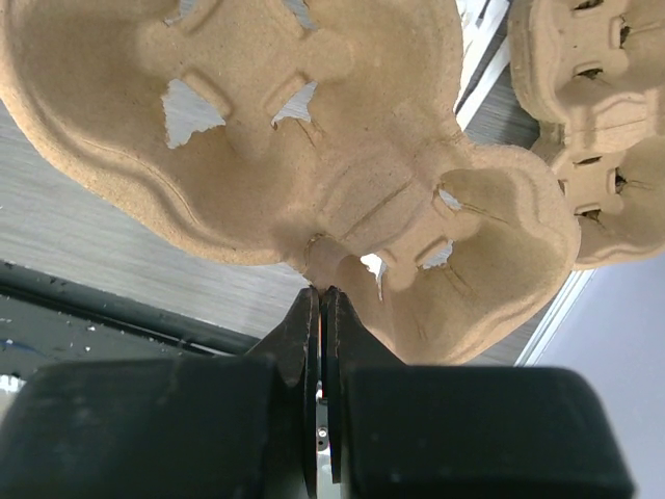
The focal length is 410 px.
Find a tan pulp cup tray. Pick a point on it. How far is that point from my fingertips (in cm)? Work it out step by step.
Where the fingertips would meet: pixel (326, 298), depth ≈ 14.9 cm
Tan pulp cup tray: pixel (328, 191), depth ≈ 12.7 cm
Ahead = object depth − fingertip depth = 12.7 − 14.9 = -2.2 cm
Right of the fingertips ≈ 0.1 cm
Down from the fingertips ≈ -3.6 cm
Total distance = √(ahead² + right² + down²) = √((-2.2)² + 0.1² + (-3.6)²) = 4.2 cm
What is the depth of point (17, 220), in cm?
39.2
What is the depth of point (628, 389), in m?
0.349
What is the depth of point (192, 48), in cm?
12.5
